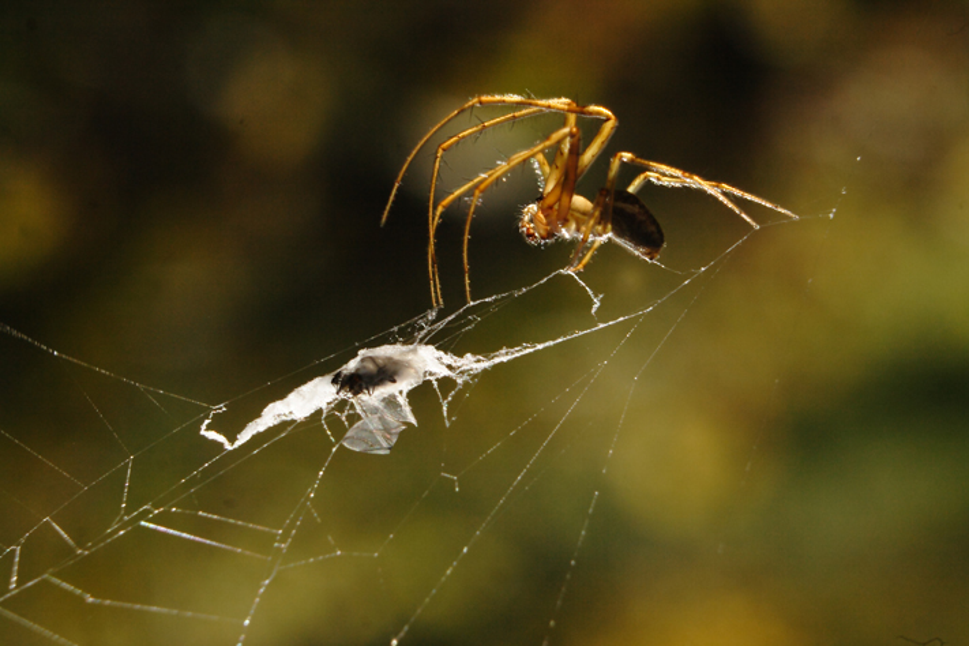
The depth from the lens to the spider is 3 centimetres.
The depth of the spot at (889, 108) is 4 centimetres.
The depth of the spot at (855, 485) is 4 centimetres.
